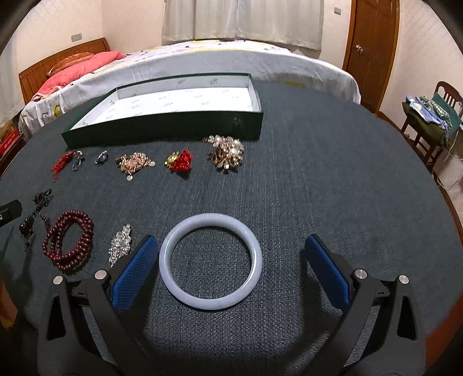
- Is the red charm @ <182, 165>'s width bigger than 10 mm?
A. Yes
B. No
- A. Yes
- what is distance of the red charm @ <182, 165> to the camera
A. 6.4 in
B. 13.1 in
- A. 6.4 in
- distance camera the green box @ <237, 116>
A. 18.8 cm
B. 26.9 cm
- A. 18.8 cm
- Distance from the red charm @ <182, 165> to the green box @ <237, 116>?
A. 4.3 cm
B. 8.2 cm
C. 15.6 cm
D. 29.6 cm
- B. 8.2 cm
